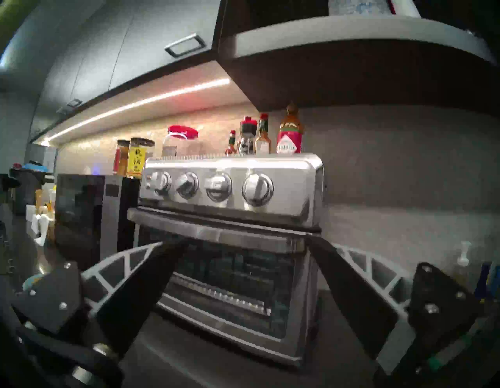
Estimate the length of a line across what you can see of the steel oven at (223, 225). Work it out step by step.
Real span ≈ 30.4 cm
Edge pixels: (218, 335), (227, 156)
Span in the image = √((227 − 218)² + (335 − 156)²) = 179 px
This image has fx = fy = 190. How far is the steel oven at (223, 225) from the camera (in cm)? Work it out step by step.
Distance = focal length × real span / span in the image = 190 × 30.4 / 179 = 32.3 cm
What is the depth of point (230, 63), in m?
0.45
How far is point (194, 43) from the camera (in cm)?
42.1
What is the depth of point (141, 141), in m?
0.71
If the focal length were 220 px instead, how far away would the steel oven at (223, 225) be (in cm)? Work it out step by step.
Distance = focal length × real span / span in the image = 220 × 30.4 / 179 = 37.4 cm
